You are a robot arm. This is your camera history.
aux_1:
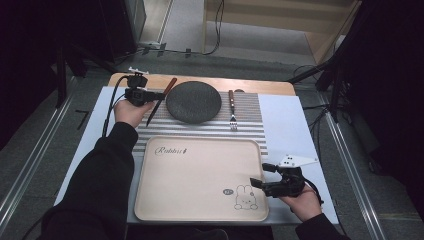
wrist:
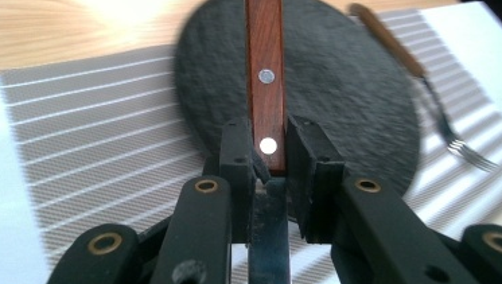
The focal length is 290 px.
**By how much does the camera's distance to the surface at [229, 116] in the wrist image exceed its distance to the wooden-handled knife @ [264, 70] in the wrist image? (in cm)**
9.7

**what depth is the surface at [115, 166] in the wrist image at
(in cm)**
17.0

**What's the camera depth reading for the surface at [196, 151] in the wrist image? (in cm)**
19.3

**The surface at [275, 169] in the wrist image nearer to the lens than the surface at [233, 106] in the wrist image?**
Yep

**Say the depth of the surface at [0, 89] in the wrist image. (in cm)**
16.4

